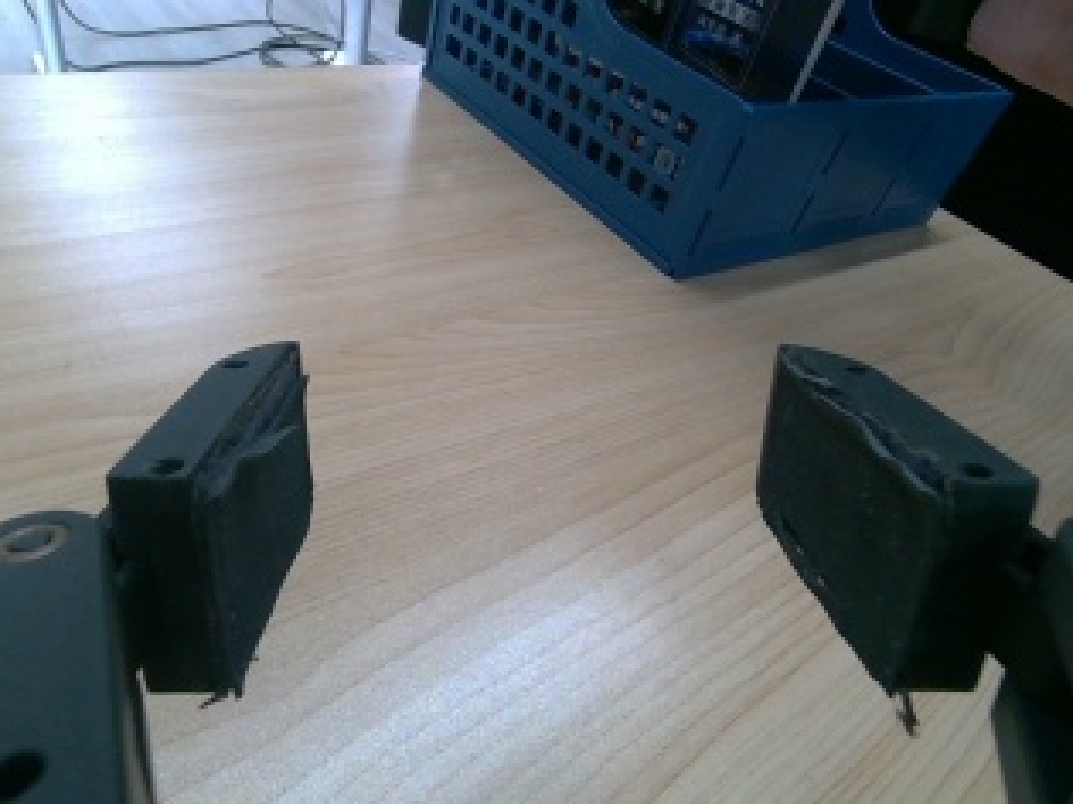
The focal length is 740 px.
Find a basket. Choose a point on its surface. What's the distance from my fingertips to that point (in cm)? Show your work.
Where the fingertips would meet: pixel (557, 448), depth ≈ 11.2 cm
Basket: pixel (720, 158), depth ≈ 32.6 cm
Forward = object depth - fingertip depth = 32.6 - 11.2 = 21.4 cm
Right of the fingertips ≈ 9.3 cm
Down from the fingertips ≈ -11.6 cm
Total distance = √(forward² + right² + down²) = √(21.4² + 9.3² + (-11.6)²) = 26.1 cm
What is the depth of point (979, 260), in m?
0.464
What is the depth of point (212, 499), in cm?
7.3
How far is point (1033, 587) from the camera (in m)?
0.070
